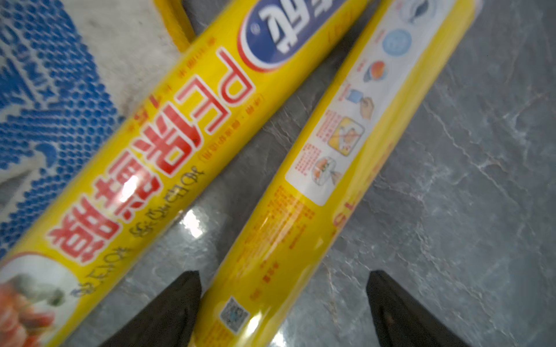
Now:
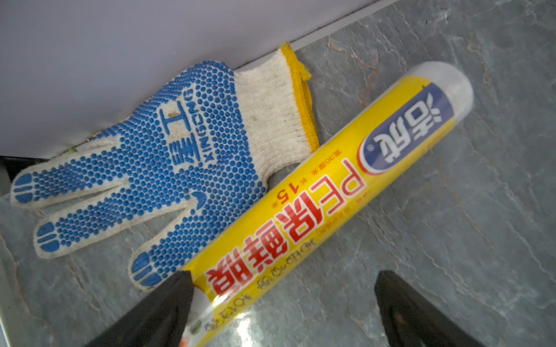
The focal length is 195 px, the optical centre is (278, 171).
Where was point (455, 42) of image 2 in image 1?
out of view
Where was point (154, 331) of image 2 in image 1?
on the gripper
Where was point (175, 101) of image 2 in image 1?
out of view
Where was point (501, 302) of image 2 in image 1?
[419, 188]
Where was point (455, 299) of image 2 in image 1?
[375, 196]
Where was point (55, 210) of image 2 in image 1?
out of view
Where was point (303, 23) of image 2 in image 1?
out of view
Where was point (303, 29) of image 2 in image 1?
out of view
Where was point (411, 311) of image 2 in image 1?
on the gripper
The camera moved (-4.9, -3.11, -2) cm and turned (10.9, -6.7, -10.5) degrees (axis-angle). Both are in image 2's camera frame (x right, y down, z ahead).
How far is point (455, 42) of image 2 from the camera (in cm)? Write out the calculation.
Same point in image 1: out of view, so can't triangulate
Depth by eye ≈ 14.1 cm
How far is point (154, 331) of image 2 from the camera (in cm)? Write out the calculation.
Same point in image 1: it moves with the camera, so can't triangulate
Depth by eye ≈ 6.4 cm
